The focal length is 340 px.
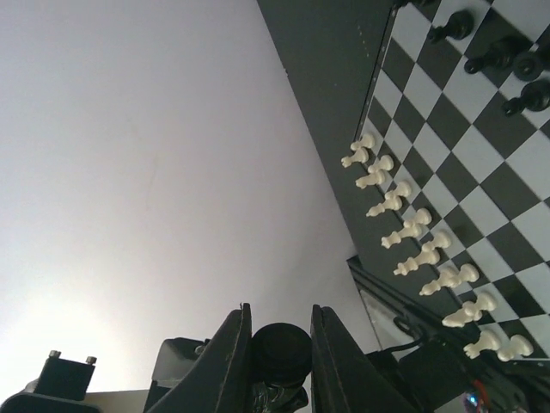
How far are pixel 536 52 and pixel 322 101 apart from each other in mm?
356

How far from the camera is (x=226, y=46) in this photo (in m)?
0.62

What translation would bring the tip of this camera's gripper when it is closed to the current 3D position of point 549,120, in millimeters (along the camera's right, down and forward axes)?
(142, -79, 77)

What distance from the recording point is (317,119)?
0.52 m

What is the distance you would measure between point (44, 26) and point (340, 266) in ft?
2.29

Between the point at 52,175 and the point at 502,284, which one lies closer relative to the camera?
the point at 502,284

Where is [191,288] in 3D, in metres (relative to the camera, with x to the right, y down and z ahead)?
(-0.157, 0.159, 0.658)

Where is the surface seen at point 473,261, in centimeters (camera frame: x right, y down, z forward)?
(17.0, 4.5, 28.1)

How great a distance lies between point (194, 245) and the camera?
0.65 meters

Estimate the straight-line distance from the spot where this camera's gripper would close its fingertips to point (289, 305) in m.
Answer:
0.62

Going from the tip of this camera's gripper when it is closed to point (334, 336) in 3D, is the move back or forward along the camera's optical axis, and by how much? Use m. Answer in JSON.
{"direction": "back", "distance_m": 0.025}

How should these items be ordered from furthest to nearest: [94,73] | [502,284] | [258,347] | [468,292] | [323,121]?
[94,73] > [323,121] > [468,292] > [502,284] > [258,347]

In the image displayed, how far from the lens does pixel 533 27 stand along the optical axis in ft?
0.53

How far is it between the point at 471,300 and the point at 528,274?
89 millimetres

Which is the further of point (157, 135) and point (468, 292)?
point (157, 135)

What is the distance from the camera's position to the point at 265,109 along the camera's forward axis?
2.111 ft

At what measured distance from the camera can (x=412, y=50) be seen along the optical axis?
24.2 cm

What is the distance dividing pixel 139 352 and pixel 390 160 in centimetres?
59.7

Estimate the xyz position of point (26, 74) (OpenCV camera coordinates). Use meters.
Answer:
(-0.421, -0.228, 0.570)

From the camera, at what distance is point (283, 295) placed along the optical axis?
0.69 m

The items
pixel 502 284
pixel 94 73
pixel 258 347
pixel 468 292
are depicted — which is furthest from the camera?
pixel 94 73

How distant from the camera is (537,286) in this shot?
22.8 cm

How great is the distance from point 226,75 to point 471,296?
0.53m

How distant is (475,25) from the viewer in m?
0.19

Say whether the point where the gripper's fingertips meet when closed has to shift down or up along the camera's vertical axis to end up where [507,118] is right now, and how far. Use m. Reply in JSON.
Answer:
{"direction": "up", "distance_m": 0.085}

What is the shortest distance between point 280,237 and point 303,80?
30.6cm

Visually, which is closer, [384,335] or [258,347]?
[258,347]
